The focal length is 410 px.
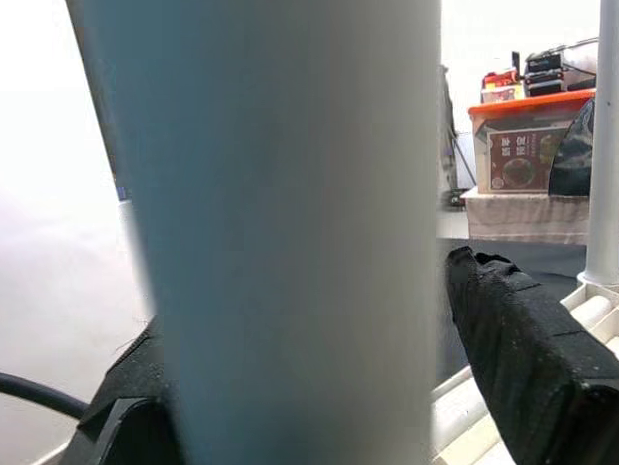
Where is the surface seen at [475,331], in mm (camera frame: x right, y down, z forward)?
(35, 21, 84)

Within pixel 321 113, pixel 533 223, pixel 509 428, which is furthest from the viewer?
pixel 533 223

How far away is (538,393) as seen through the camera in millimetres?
65

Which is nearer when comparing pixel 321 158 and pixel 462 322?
pixel 321 158

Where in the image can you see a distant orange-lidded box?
(517, 146)

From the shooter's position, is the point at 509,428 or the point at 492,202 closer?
the point at 509,428

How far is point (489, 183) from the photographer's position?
128.4cm

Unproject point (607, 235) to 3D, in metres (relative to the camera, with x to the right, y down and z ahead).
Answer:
(0.387, 0.004, 0.525)

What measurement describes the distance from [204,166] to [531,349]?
0.197 feet

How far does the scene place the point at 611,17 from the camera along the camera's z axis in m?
0.459

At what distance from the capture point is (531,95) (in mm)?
1190

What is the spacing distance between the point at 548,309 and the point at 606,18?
21.75 inches

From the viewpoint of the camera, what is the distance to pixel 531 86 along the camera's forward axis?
1.202 meters

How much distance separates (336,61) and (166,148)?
0.095 feet

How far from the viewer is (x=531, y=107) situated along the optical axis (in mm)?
1151

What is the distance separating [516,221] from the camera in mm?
1217

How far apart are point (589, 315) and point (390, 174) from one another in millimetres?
556

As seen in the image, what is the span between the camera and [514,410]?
0.231ft
